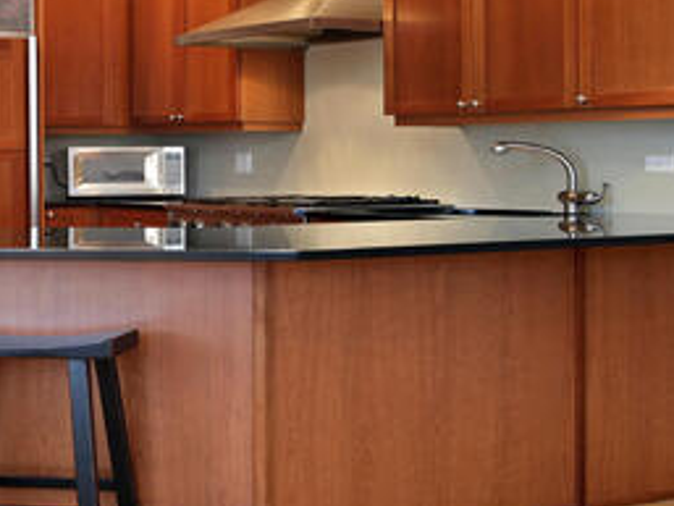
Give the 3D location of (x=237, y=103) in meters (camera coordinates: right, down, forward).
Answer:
(-0.47, -0.70, 7.35)

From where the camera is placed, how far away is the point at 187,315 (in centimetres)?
384

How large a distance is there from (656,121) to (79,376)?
2797mm

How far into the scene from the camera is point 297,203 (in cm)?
683

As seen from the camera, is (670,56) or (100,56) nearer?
(670,56)

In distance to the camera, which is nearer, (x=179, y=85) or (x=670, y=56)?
(x=670, y=56)

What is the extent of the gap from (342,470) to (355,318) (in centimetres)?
38

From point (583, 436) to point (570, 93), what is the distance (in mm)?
1357

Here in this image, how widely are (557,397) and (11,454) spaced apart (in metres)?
1.52

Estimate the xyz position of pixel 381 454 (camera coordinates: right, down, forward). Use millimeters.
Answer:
(106, 512, 4075)

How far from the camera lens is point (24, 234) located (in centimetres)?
419

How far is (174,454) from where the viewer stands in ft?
12.7

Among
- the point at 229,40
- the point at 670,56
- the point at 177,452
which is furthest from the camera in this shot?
the point at 229,40

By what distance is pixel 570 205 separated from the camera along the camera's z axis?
560cm

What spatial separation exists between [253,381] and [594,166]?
2.43 metres

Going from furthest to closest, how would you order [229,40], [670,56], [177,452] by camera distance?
[229,40] > [670,56] > [177,452]

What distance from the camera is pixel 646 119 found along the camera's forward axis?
5283mm

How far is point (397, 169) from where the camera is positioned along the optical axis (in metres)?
6.92

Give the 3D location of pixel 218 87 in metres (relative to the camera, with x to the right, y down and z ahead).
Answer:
(-0.56, -0.78, 7.44)

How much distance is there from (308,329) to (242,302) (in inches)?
7.7

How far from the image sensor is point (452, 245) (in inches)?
152

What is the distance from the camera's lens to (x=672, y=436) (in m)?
4.74
